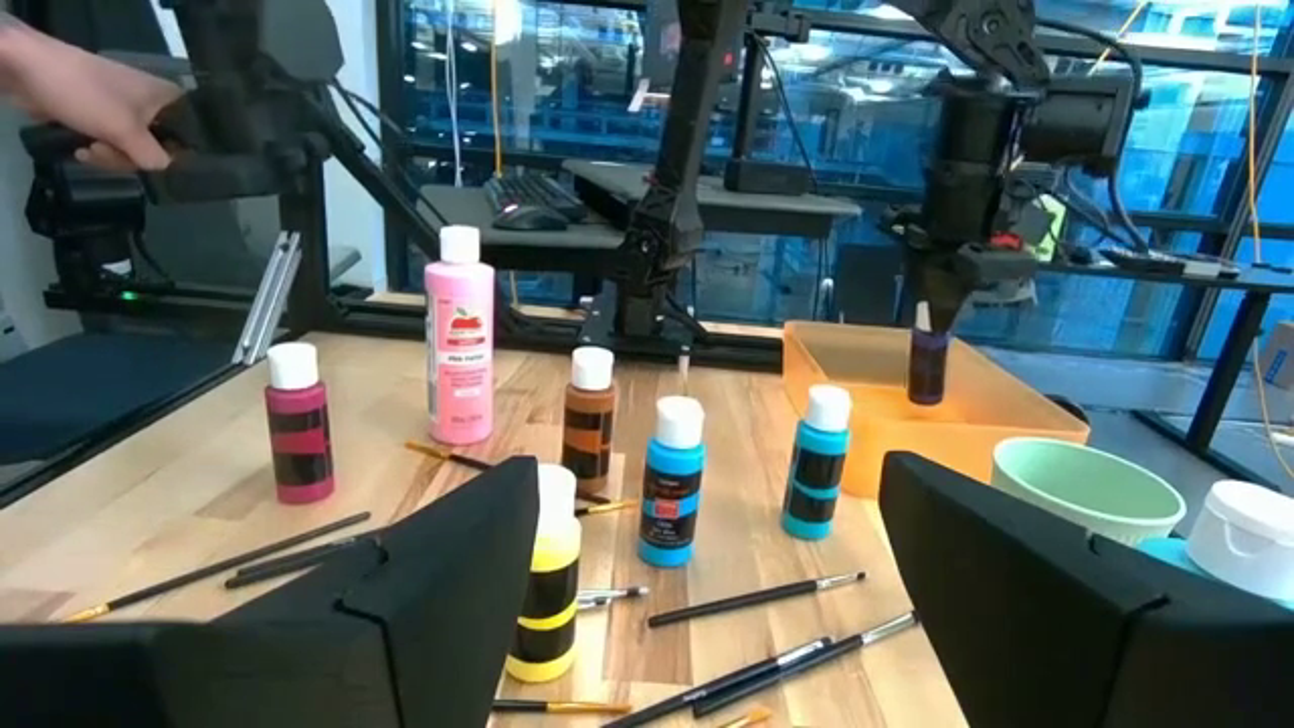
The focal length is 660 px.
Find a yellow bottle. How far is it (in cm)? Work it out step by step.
Location: (540, 656)
Edges: (536, 681), (571, 471)
Span in the image = sqrt((571 - 536)^2 + (681 - 471)^2) = 213 px
True span: about 9.8 cm
Depth = focal length * true span / span in the image = 660 * 9.8 / 213 = 30.4 cm
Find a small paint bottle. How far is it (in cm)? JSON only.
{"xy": [676, 451], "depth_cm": 36.3}
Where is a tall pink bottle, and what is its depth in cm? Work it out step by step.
Location: (459, 276)
Edges: (459, 227), (459, 443)
Span in the image = 443 - 227 = 216 px
True span: about 16.4 cm
Depth = focal length * true span / span in the image = 660 * 16.4 / 216 = 50.1 cm
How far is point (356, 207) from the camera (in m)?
2.089
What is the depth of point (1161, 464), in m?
2.611
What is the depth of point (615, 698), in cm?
29.8
